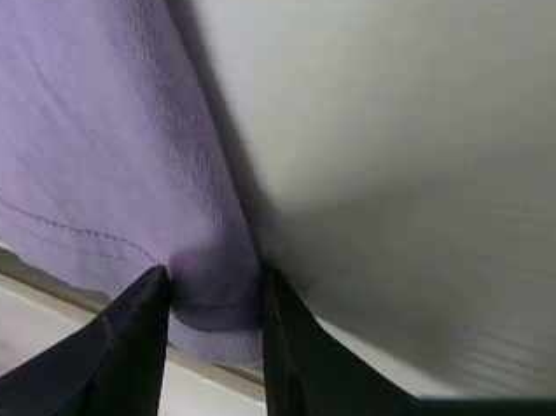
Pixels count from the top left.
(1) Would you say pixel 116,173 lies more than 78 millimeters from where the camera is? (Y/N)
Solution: Y
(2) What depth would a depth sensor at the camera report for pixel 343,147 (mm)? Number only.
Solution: 102
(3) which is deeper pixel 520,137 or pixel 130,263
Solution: pixel 130,263
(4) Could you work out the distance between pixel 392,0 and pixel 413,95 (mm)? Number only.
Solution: 14
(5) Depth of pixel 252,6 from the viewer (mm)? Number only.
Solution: 90
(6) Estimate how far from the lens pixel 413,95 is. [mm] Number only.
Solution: 87
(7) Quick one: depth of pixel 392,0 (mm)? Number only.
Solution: 78
